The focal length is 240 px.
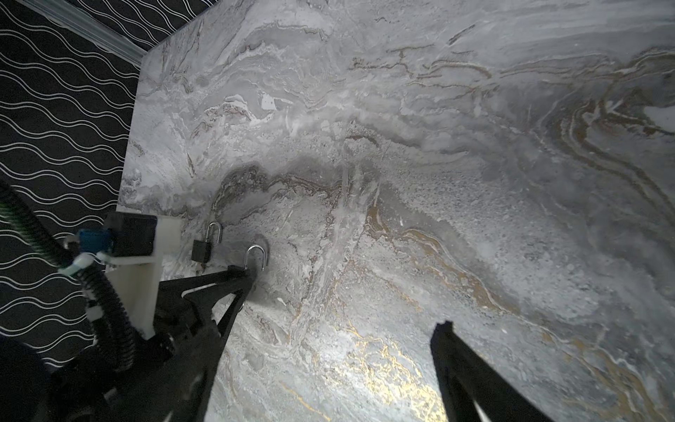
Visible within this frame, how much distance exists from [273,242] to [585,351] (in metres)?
0.271

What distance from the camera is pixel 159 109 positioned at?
1.654ft

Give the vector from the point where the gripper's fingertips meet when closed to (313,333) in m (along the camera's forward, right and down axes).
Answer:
(0.151, -0.012, 0.075)

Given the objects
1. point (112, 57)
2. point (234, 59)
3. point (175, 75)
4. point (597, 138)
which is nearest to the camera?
point (597, 138)

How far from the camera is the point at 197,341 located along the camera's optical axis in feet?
0.269

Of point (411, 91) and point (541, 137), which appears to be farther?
point (411, 91)

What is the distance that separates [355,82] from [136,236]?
0.246m

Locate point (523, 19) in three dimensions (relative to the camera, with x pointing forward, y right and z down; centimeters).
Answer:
(18.9, 15.9, -13.9)

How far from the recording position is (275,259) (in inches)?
11.22

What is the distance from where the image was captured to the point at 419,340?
0.195 metres

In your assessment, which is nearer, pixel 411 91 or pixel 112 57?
pixel 411 91

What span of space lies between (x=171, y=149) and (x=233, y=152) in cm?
18.5

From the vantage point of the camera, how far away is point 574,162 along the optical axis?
16.2cm

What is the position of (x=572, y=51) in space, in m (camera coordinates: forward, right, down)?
(0.171, 0.179, -0.104)

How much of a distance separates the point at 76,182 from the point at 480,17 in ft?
2.584

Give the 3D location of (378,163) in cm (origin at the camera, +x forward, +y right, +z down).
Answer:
(23.5, 5.3, -3.9)

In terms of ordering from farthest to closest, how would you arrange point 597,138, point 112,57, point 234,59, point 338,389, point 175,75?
point 112,57 > point 175,75 > point 234,59 > point 338,389 > point 597,138

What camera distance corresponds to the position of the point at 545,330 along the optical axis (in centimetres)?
15.8

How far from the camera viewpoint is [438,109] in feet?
0.699

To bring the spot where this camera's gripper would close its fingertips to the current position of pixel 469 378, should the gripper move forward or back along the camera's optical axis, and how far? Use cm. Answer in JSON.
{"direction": "back", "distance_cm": 2.3}

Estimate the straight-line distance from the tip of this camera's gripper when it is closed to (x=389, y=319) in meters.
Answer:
0.136

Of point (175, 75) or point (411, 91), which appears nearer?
point (411, 91)

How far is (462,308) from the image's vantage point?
18.3cm

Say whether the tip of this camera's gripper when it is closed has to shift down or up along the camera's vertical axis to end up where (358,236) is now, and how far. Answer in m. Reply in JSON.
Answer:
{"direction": "up", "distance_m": 0.021}

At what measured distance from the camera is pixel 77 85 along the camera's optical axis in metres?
0.545

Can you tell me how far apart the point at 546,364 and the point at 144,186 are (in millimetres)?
631

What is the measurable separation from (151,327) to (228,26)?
0.442 metres
